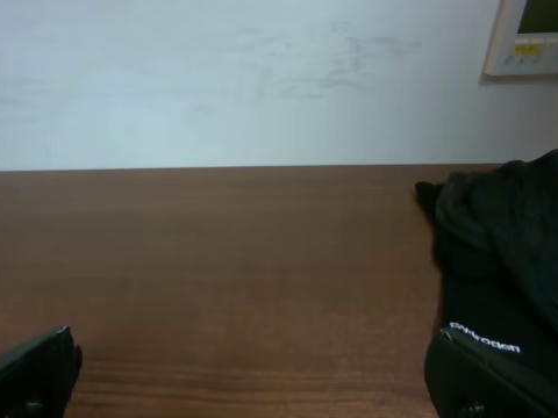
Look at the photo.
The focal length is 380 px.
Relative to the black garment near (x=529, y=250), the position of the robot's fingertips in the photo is lower.
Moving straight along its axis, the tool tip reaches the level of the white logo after 150 mm.
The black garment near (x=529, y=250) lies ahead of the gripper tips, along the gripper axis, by 253 mm.
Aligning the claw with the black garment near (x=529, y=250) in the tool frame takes 277 mm to the right and 123 mm down.
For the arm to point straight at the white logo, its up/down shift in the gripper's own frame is 151 mm down.
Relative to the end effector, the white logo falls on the right.
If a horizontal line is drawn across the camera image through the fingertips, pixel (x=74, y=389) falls below it.
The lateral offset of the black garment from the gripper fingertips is 277 mm to the right.
